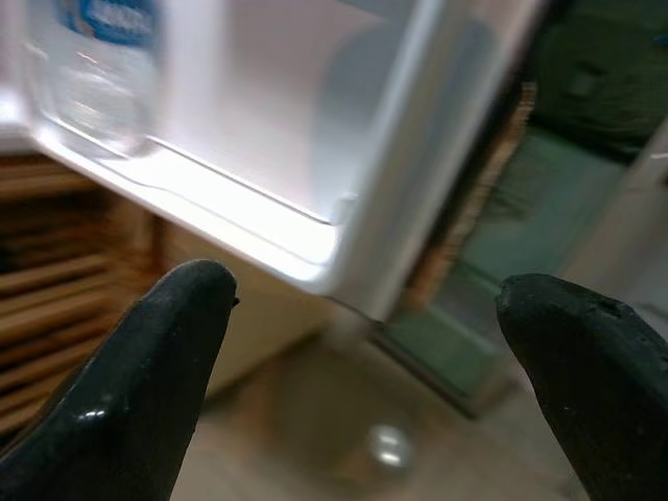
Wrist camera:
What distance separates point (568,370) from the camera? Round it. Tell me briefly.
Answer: Measured from the camera, point (568,370) is 8 cm away.
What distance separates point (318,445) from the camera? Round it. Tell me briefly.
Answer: Measured from the camera, point (318,445) is 91 cm away.
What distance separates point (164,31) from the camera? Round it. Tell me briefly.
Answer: Measured from the camera, point (164,31) is 35 cm away.
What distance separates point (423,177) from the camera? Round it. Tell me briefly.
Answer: Measured from the camera, point (423,177) is 31 cm away.
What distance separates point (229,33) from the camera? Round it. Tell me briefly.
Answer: Measured from the camera, point (229,33) is 35 cm away.
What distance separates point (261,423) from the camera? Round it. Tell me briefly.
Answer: Measured from the camera, point (261,423) is 92 cm away.
